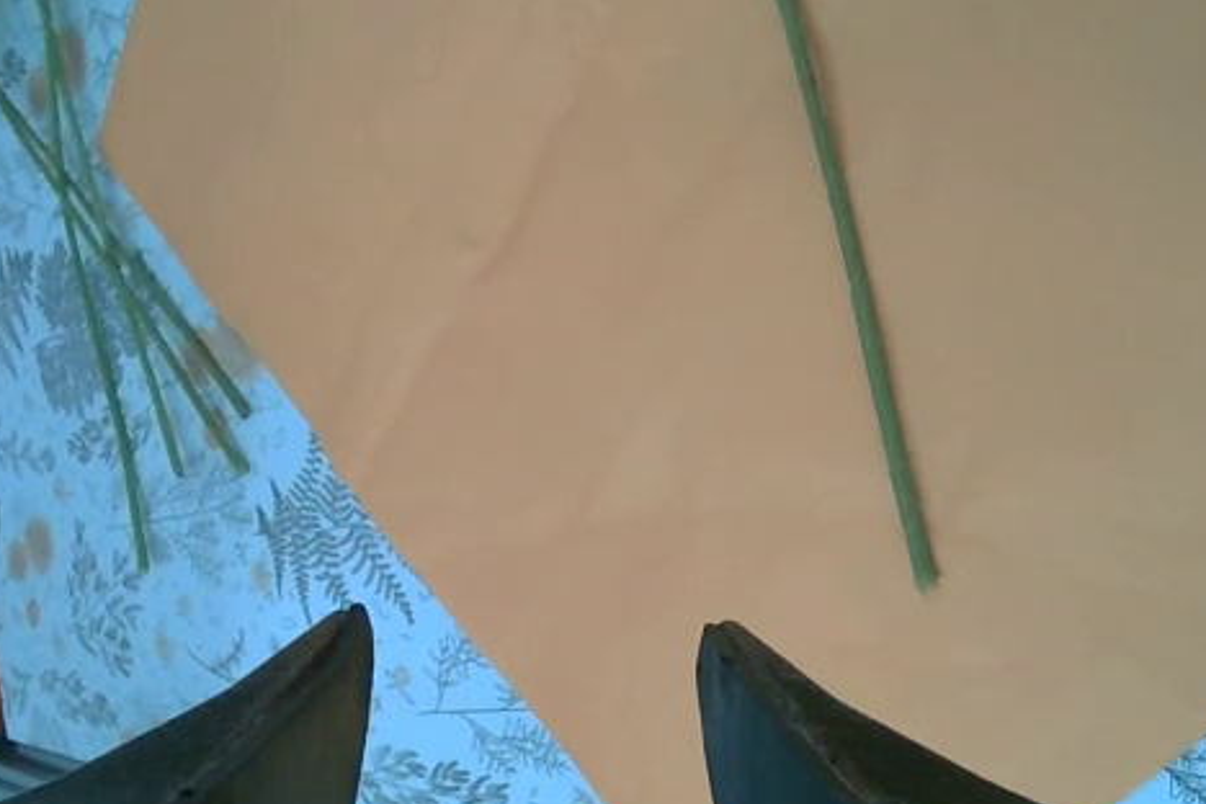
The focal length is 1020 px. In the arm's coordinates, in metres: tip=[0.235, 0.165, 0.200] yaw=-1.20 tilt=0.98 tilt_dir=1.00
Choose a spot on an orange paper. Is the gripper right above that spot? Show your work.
Orange paper: at (539, 279)
Where the gripper would land: (969, 511)
Error right in the image ≈ -0.158 m
Error up in the image ≈ 0.071 m
Image right, in the arm's axes = (cos(yaw), sin(yaw)) = (cos(-1.20), sin(-1.20)) = (0.362, -0.932)
Image up, in the arm's axes = (-sin(yaw), cos(yaw)) = (0.932, 0.362)
Move = error right × image right + error up × image up = -0.158 × (0.362, -0.932) + 0.071 × (0.932, 0.362) = (0.009, 0.173) m
New position = tip + move = (0.235, 0.165) + (0.009, 0.173) = (0.244, 0.338) m
Distance to move = √(0.009² + 0.173²) = 0.173 m
Lined up (within 0.02 m)? 0.173 ≥ 0.02, so no
